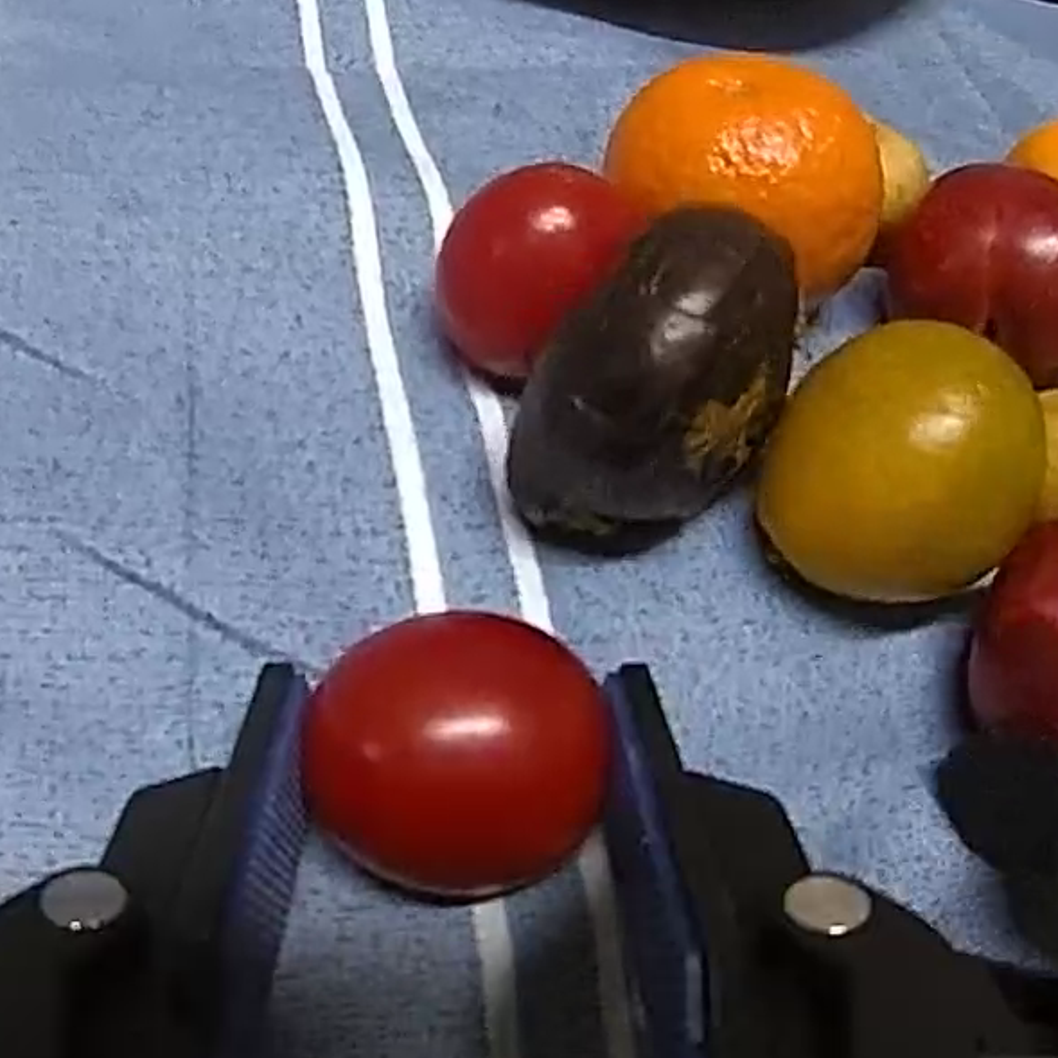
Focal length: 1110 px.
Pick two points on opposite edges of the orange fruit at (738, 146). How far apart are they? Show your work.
True size ≈ 4.3 cm
Edges: (638, 91), (877, 223)
Size in pixels = √((877 - 638)² + (223 - 91)²) = 273 px
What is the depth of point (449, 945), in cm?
11.3
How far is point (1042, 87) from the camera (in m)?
0.256
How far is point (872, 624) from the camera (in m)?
0.149
